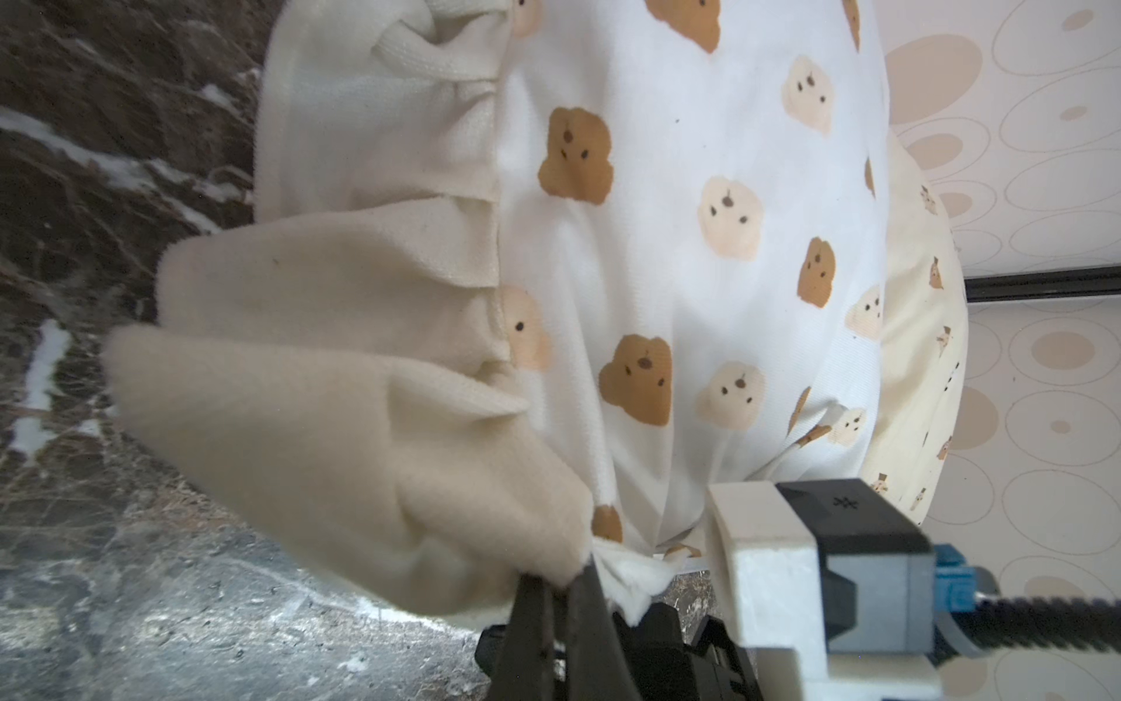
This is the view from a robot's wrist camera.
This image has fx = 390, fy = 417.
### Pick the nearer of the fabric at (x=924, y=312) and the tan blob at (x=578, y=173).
The tan blob.

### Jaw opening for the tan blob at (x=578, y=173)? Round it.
0.02m.

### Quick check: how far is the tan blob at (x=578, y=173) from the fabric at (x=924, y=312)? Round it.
0.42m.

